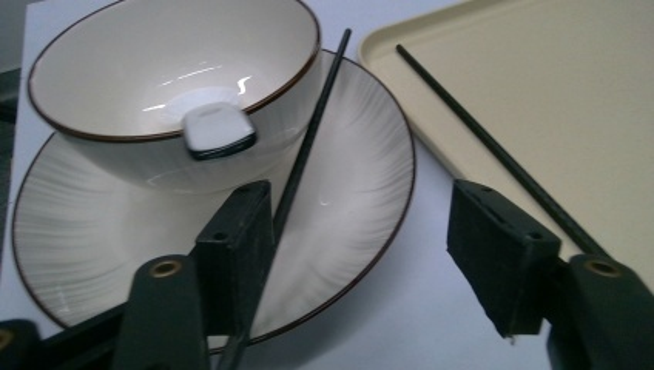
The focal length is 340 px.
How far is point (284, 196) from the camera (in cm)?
13.6
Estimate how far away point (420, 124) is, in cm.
20.2
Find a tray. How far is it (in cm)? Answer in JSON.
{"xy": [543, 63], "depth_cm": 23.0}
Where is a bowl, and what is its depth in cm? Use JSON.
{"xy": [158, 57], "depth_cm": 17.1}
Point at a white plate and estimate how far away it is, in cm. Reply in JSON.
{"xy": [96, 225], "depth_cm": 16.3}
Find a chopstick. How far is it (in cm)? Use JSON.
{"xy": [562, 218], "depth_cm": 16.0}
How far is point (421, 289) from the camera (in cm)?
14.8
